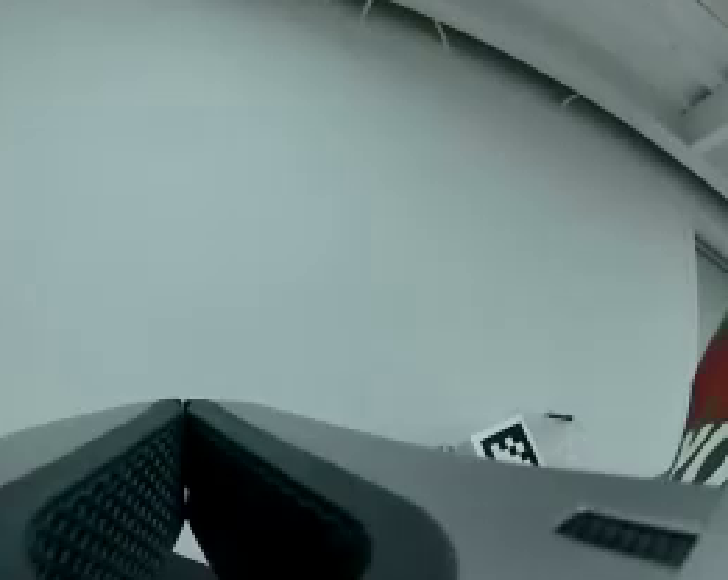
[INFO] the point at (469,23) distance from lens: 156 cm.
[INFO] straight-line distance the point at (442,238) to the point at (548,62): 94 cm.
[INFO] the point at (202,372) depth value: 108 cm.
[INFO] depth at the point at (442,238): 147 cm.
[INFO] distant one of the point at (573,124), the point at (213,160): The point at (573,124).
